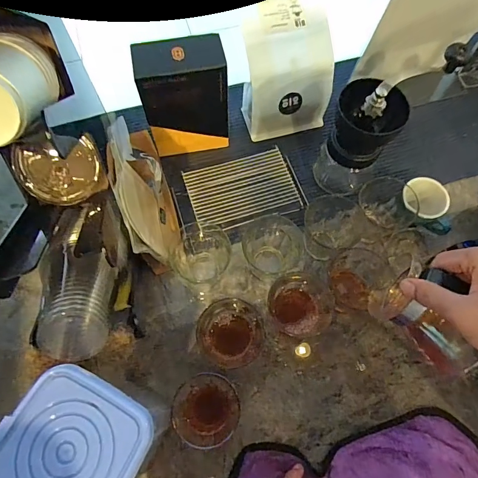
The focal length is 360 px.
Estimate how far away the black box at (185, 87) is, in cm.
50.8
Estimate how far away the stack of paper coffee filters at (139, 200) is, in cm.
49.1
